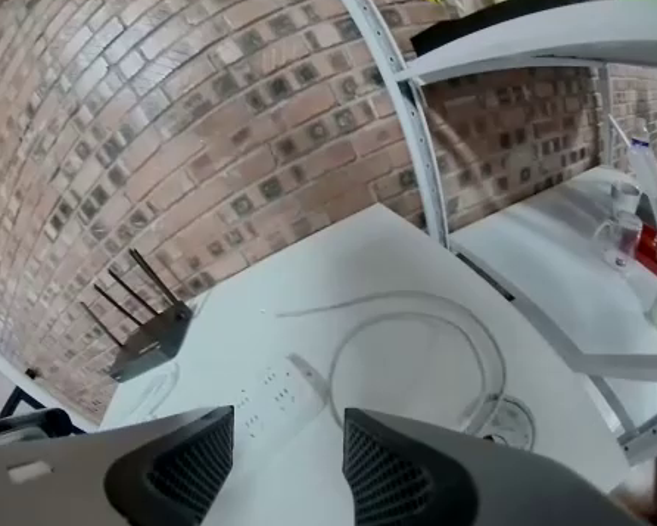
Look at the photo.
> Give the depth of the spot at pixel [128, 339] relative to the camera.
Approximately 44.9 cm.
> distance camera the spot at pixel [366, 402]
Approximately 19.1 cm.
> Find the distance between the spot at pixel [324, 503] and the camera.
Approximately 12.1 cm.
